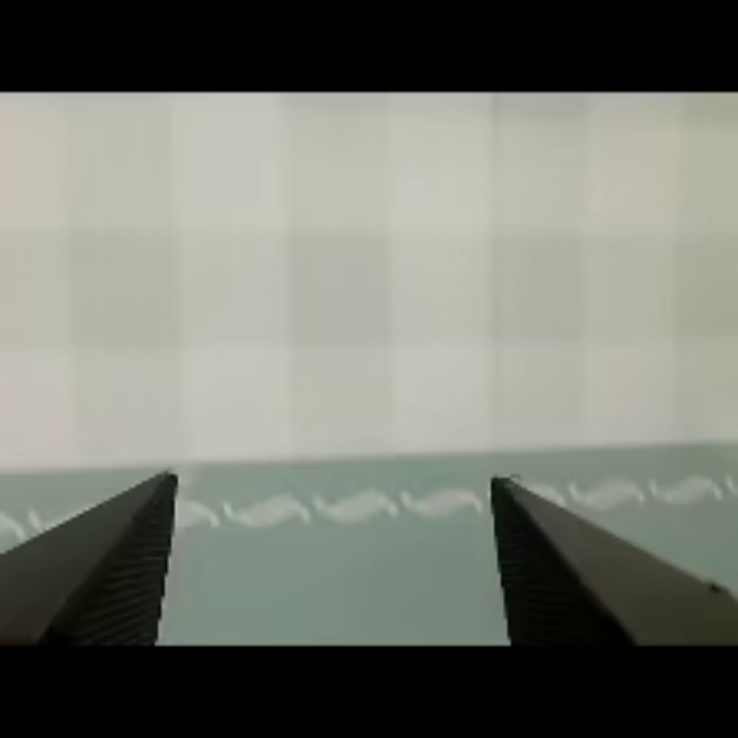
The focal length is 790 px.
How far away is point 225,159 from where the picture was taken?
285 millimetres

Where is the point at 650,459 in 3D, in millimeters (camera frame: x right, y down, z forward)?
(125, 32, 324)

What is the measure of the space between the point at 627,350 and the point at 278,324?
0.141 m

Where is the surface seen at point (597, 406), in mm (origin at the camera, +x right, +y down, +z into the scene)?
(102, 10, 318)

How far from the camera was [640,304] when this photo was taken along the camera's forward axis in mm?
317

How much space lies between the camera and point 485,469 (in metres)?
0.313

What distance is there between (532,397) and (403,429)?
0.053 metres

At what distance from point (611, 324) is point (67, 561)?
0.886ft

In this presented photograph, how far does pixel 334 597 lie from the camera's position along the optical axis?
1.008 ft

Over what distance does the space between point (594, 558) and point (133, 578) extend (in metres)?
0.056

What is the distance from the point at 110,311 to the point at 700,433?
239 millimetres

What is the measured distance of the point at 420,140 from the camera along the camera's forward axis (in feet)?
0.969

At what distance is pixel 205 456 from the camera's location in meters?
0.296

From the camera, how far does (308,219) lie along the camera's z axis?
0.292 m

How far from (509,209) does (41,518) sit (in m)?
0.209

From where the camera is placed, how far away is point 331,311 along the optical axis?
298 millimetres

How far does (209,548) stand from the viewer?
299 mm

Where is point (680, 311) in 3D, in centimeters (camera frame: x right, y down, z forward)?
(13.6, -2.9, 32.0)
